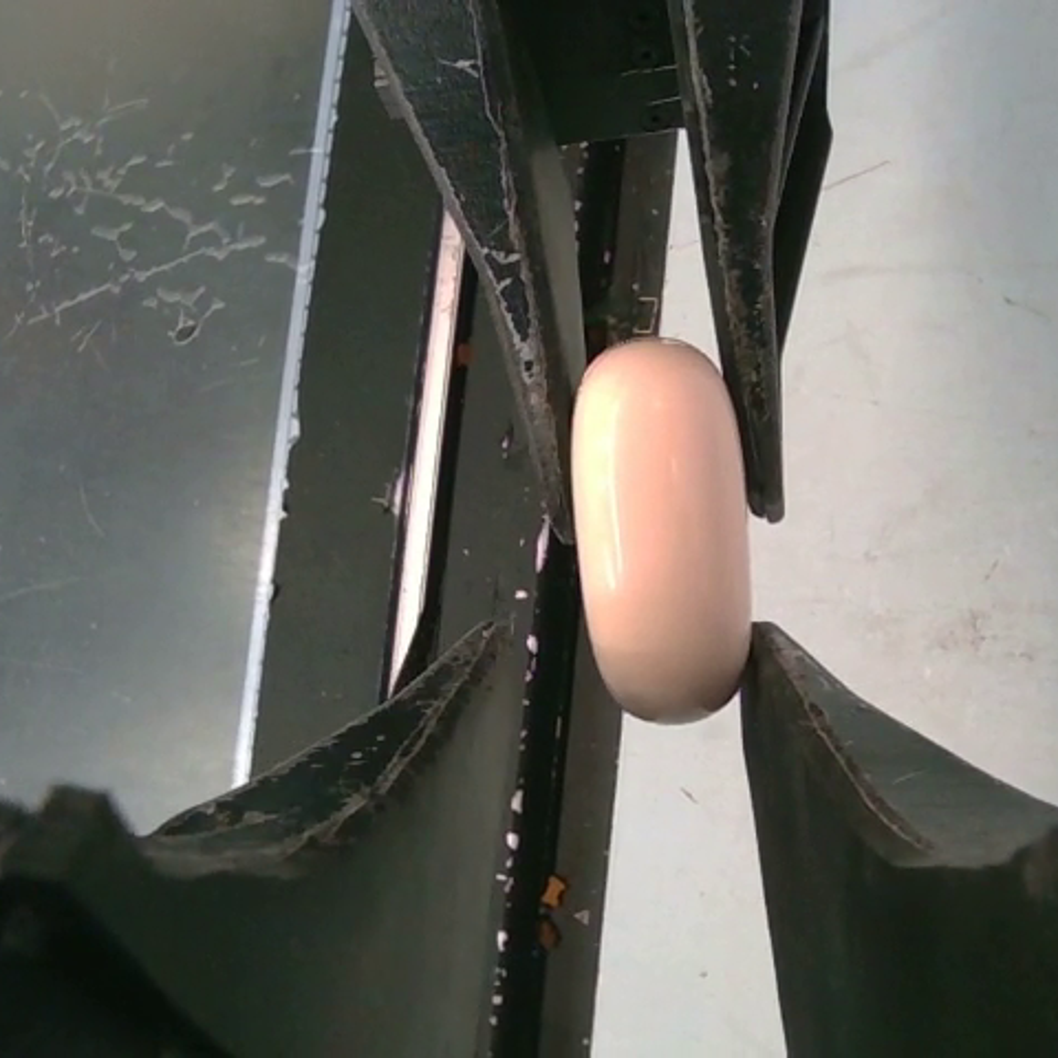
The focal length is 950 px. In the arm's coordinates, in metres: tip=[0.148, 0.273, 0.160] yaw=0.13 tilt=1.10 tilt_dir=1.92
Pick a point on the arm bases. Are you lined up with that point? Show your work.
Arm bases: pixel (16, 397)
Spot straight below the gripper: (826, 667)
Offset right in the image: about -0.384 m
Offset up in the image: about 0.134 m
Image right, in the arm's axes = (cos(yaw), sin(yaw)) = (cos(0.13), sin(0.13)) = (0.992, 0.130)
Image up, in the arm's axes = (-sin(yaw), cos(yaw)) = (-0.130, 0.992)
Move = offset right * image right + offset up * image up = -0.384 * (0.992, 0.130) + 0.134 * (-0.130, 0.992) = (-0.398, 0.083) m
Target = tip + move = (0.148, 0.273) + (-0.398, 0.083) = (-0.250, 0.356) m
Distance to move = sqrt((-0.398)^2 + 0.083^2) = 0.407 m
Lined up (within 0.02 m)? 0.407 >= 0.02, so no
